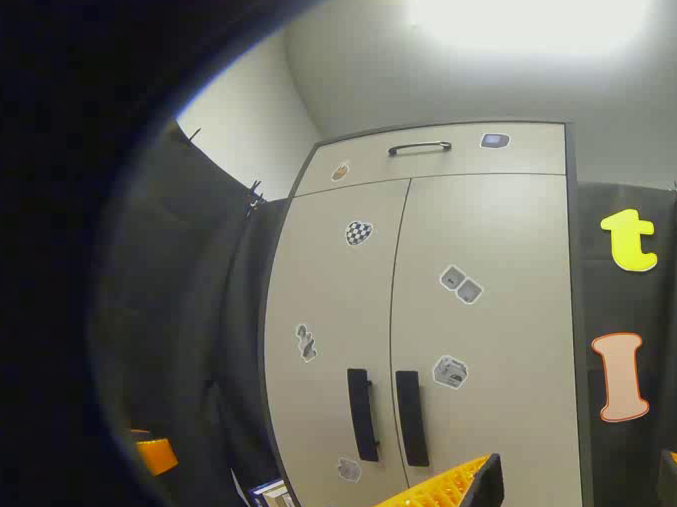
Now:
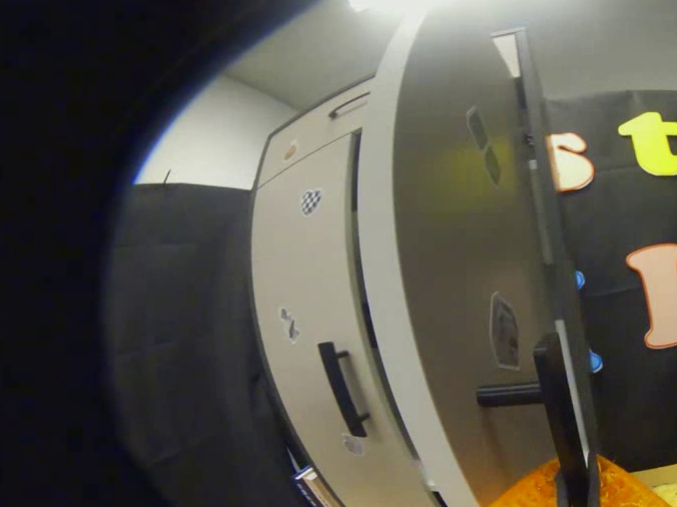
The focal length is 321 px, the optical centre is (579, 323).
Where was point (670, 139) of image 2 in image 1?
[642, 237]
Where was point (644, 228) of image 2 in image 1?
[610, 317]
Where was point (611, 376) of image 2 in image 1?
hidden
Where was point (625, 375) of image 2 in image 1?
hidden
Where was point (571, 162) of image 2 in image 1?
hidden
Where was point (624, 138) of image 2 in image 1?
[605, 231]
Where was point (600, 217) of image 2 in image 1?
hidden
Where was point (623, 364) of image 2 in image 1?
hidden
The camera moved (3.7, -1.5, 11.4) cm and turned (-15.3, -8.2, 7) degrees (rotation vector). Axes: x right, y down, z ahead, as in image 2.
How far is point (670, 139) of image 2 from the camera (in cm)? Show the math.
Same point in image 1: (642, 237)
Lens distortion: too large to triangulate
Estimated depth: about 71.3 cm
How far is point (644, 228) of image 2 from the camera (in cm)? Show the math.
Same point in image 1: (610, 317)
Lens distortion: too large to triangulate
Estimated depth: about 75.1 cm
